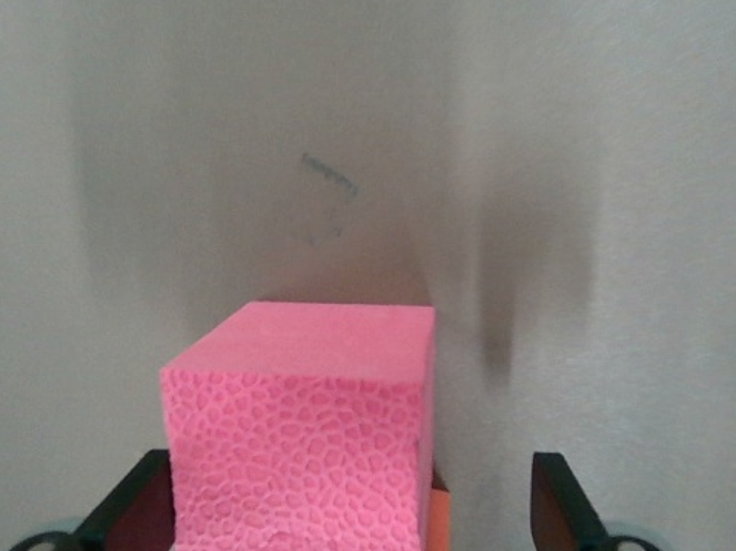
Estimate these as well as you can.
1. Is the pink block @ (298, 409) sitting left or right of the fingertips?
left
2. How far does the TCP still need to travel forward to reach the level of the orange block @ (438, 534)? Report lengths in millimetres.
16 millimetres
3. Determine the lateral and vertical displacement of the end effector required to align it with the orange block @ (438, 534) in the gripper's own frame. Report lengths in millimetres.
right 24 millimetres and down 23 millimetres
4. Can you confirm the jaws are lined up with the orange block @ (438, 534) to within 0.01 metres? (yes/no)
no
